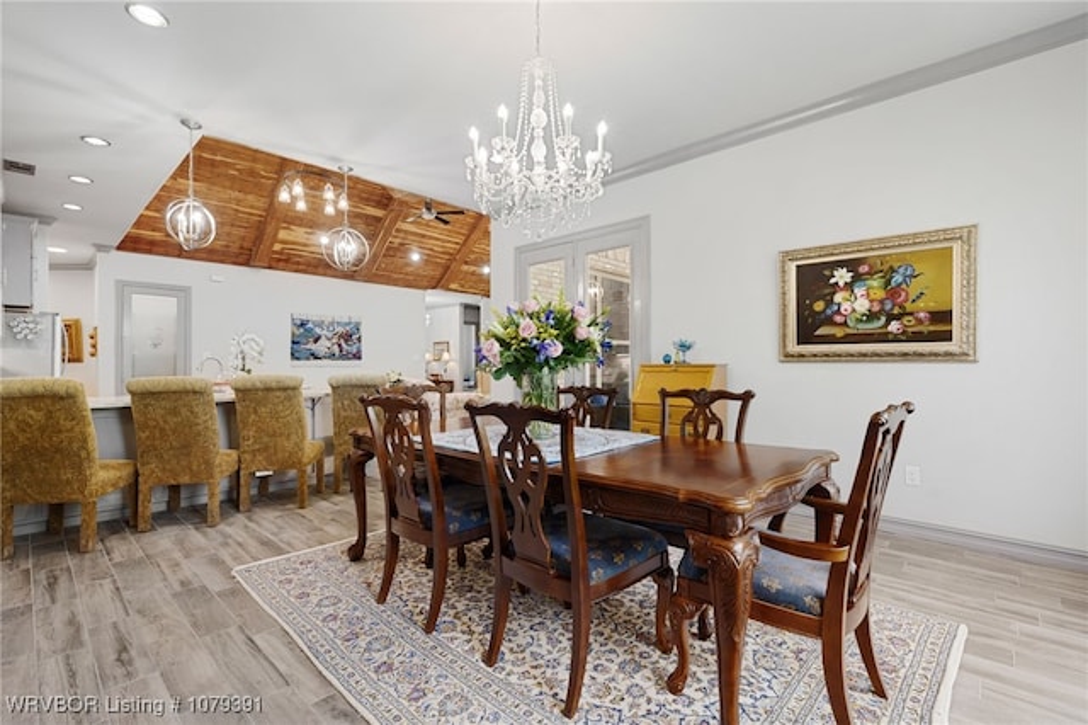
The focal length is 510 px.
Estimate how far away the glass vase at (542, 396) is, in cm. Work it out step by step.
Endpoints: (539, 370), (541, 442)
Actual size ≈ 33.2 cm
Apparent size = √((541 - 539)² + (442 - 370)²) = 72 px
Depth = focal length × actual size / apparent size = 510 × 33.2 / 72 = 235.2 cm
